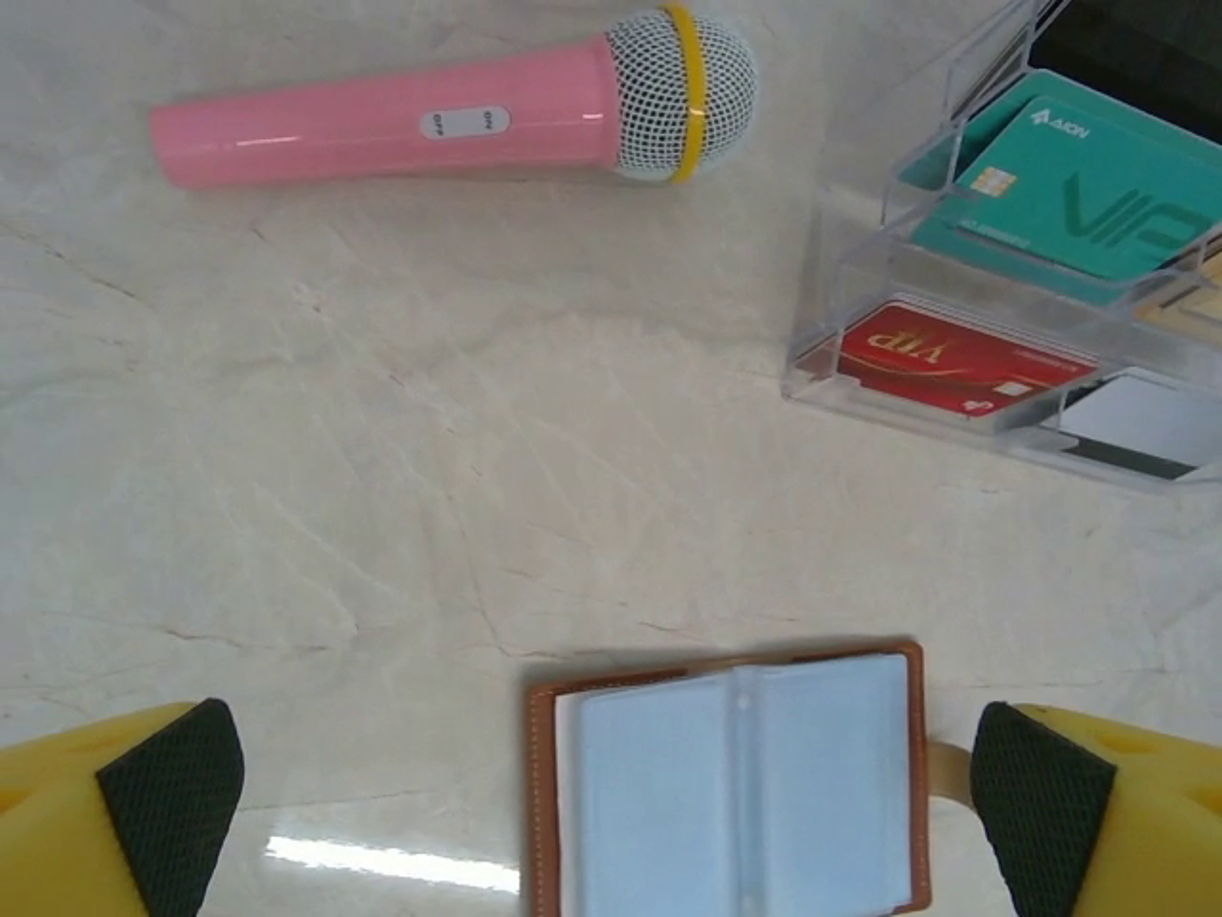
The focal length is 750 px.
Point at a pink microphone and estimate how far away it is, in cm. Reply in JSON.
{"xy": [457, 125], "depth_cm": 21.7}
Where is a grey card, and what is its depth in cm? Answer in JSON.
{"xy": [1144, 419], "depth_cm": 27.9}
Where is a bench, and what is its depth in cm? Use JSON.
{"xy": [382, 476], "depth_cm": 24.0}
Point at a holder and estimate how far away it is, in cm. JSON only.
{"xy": [736, 784], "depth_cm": 26.2}
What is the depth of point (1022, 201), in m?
0.23
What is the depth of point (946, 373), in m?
0.27
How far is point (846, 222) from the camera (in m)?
0.29
